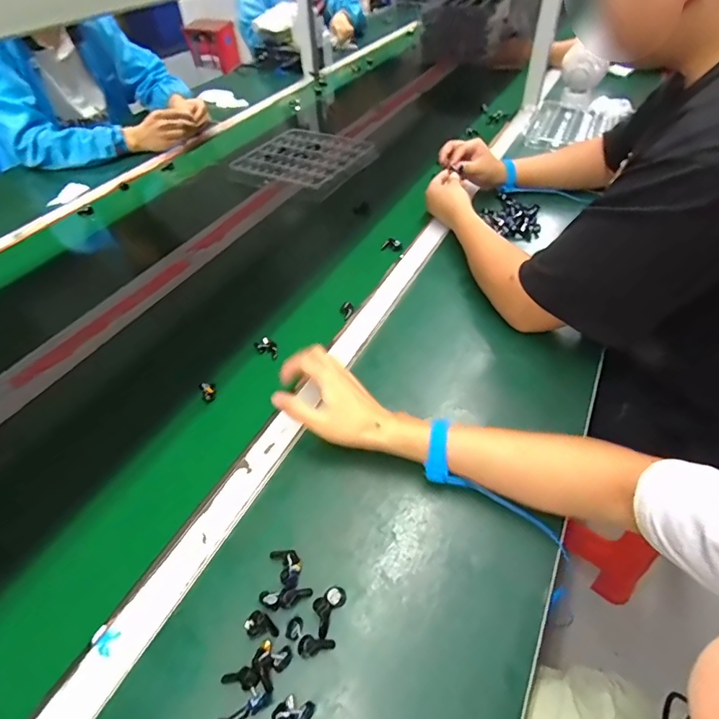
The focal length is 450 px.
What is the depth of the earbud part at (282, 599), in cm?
40.7
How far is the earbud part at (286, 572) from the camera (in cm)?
42.6
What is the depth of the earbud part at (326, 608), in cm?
40.1
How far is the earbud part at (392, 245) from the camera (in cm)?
79.5
